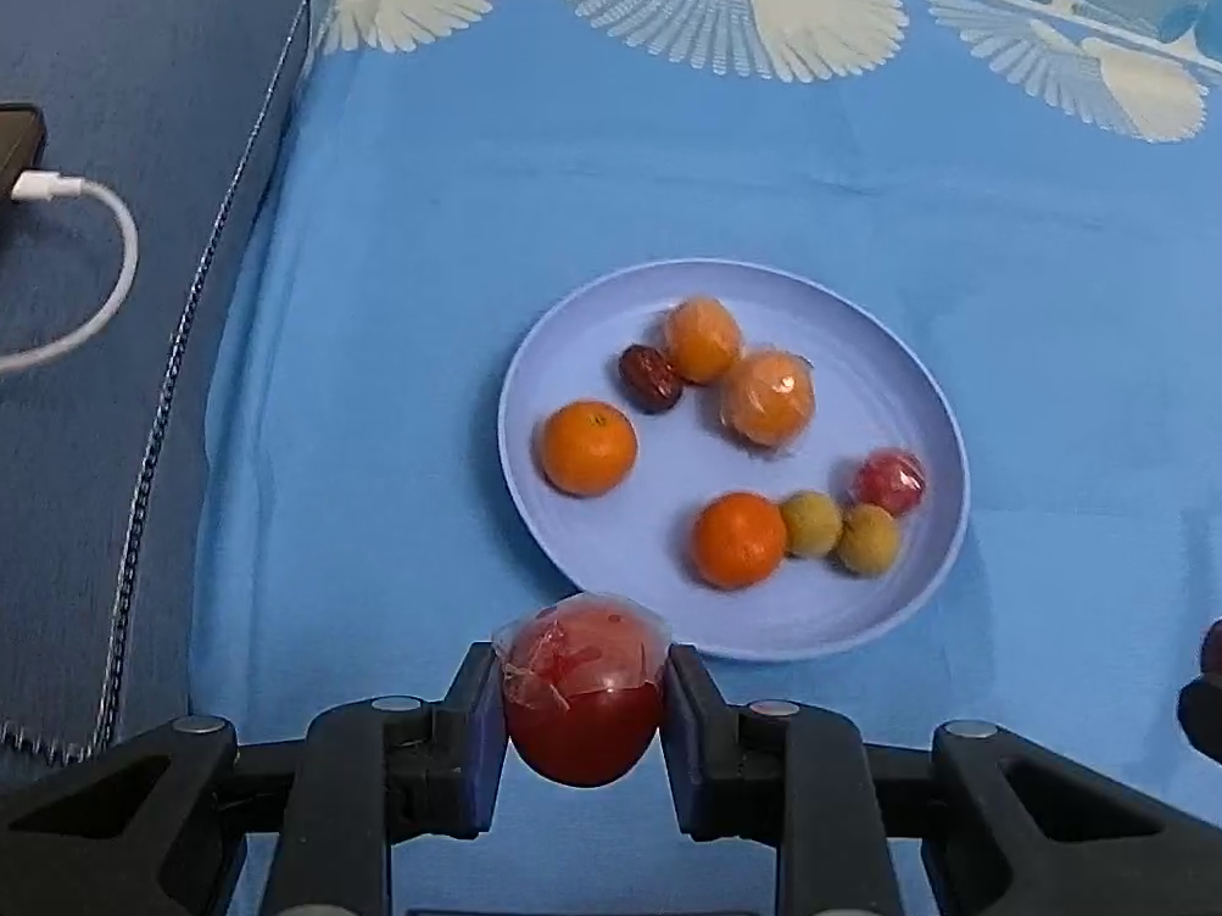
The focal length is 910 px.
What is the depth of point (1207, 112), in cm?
62.6
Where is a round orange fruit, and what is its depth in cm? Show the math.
Position in the image: (585, 437)
Endpoints: (537, 448), (636, 448)
Apparent size = 636 − 537 = 99 px
Actual size ≈ 3.9 cm
Distance from the camera = focal length × actual size / apparent size = 910 × 3.9 / 99 = 35.8 cm
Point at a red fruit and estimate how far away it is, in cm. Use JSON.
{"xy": [585, 668], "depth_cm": 12.9}
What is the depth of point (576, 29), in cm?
58.4
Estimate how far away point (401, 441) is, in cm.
38.3
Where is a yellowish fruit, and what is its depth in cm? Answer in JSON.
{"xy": [814, 525], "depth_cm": 35.3}
